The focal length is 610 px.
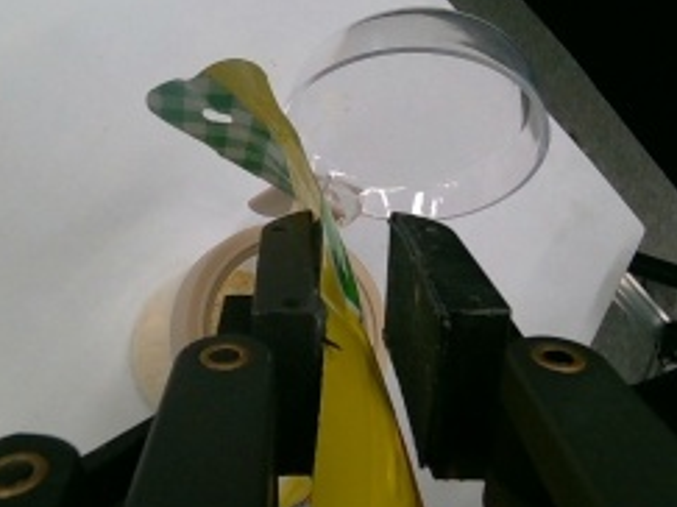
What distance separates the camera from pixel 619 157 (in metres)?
1.565

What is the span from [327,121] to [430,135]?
0.113 ft

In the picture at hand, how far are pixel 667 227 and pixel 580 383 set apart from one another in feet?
5.748

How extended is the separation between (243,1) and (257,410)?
32.5cm

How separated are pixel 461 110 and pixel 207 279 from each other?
9.9 centimetres

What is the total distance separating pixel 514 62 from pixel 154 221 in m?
0.189

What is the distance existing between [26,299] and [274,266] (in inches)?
8.08

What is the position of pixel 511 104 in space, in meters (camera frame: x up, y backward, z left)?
(0.044, -0.183, -0.051)

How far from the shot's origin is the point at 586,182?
453 mm

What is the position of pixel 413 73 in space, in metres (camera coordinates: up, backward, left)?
(0.055, -0.186, -0.022)

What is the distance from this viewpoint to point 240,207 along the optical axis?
1.029 ft

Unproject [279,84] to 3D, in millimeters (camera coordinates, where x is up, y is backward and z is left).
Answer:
(96, -343, 34)

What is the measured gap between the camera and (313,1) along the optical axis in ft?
1.203

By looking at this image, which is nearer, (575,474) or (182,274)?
(575,474)

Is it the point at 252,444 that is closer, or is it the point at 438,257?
the point at 252,444

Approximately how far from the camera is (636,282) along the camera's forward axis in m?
1.546

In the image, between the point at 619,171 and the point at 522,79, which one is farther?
the point at 619,171

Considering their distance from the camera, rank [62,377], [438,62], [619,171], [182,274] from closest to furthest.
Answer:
[438,62] → [62,377] → [182,274] → [619,171]

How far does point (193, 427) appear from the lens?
0.196ft

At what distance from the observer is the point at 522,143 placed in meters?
0.192

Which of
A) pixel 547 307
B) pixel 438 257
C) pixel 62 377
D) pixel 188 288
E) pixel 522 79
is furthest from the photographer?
pixel 547 307

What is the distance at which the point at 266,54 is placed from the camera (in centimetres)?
34.2

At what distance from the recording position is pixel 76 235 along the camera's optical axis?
26.9cm
